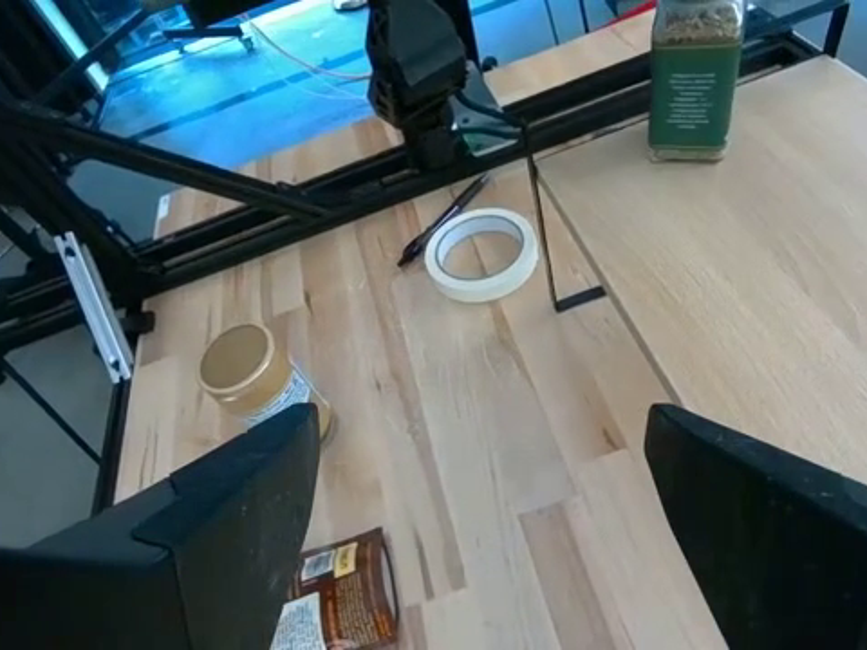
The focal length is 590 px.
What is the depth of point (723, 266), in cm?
29.2
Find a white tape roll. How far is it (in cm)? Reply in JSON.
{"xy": [490, 219], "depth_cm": 55.5}
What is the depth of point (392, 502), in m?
0.422
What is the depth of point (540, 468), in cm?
40.8
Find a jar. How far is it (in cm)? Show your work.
Position in the image: (696, 56)
Edge pixels: (652, 78), (735, 81)
Apparent size = √((735 - 652)² + (81 - 78)²) = 83 px
Physical size ≈ 4.0 cm
Depth = focal length × physical size / apparent size = 590 × 4.0 / 83 = 28.4 cm
